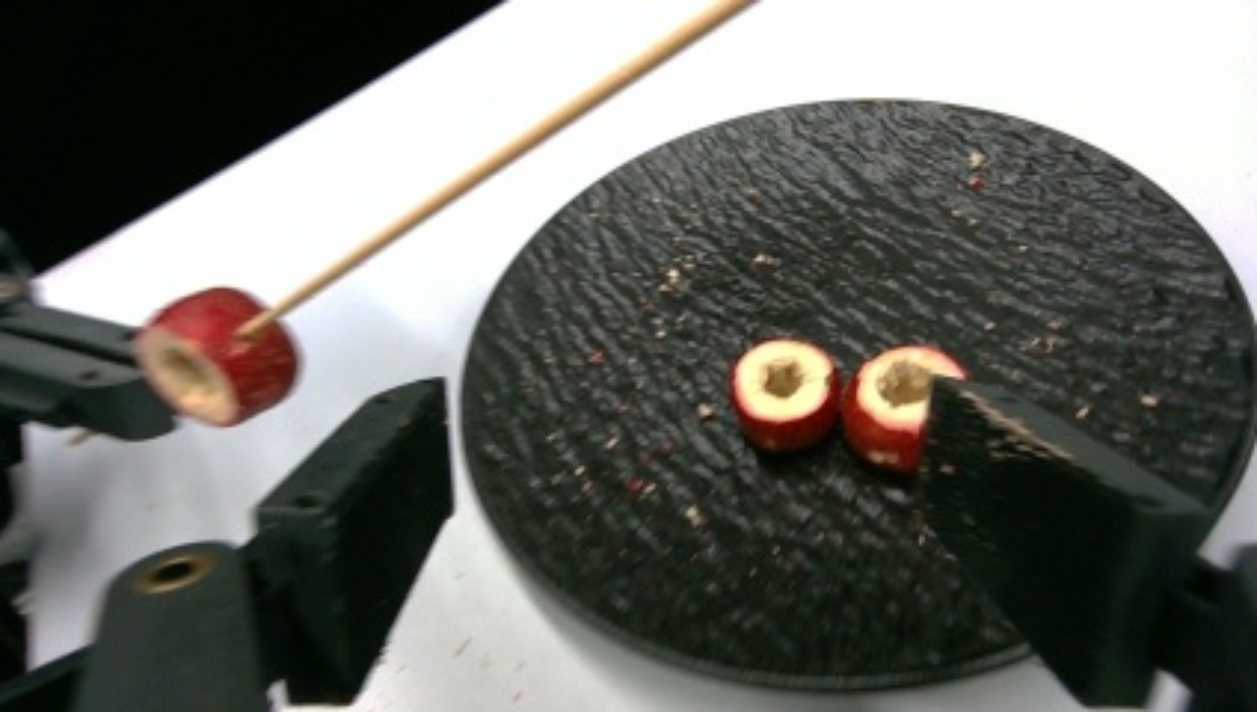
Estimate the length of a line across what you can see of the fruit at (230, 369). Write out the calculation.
True span ≈ 2.9 cm
Opposite edges: (166, 305), (268, 408)
Span in the image = sqrt((268 - 166)^2 + (408 - 305)^2) = 145 px
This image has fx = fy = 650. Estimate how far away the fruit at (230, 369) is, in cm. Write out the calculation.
Distance = focal length * true span / span in the image = 650 * 2.9 / 145 = 13.0 cm
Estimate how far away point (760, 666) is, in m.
0.13
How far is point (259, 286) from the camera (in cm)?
33.3
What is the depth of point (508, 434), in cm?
19.3
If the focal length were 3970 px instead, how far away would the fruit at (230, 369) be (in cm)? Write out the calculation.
Distance = focal length * true span / span in the image = 3970 * 2.9 / 145 = 79.4 cm
